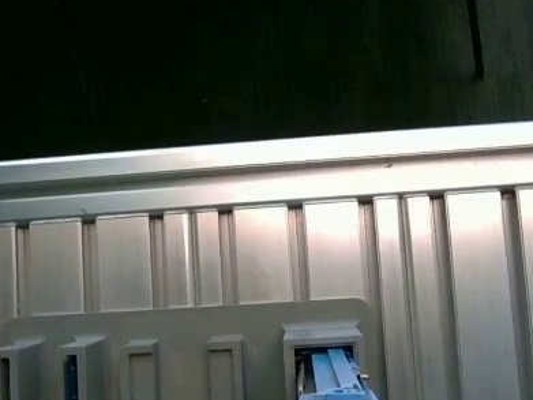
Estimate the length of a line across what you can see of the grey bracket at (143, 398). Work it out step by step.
Real span ~ 2.0 cm
Opposite edges: (120, 399), (158, 398)
Span in the image = sqrt((158 - 120)**2 + (399 - 398)**2) = 38 px
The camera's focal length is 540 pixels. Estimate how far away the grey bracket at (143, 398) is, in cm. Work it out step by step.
Distance from the camera = focal length * real span / span in the image = 540 * 2.0 / 38 = 28.4 cm
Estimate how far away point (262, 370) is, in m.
0.289
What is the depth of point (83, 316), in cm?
29.3
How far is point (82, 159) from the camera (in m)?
0.301
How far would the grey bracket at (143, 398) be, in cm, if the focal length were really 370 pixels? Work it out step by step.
Distance from the camera = focal length * real span / span in the image = 370 * 2.0 / 38 = 19.5 cm
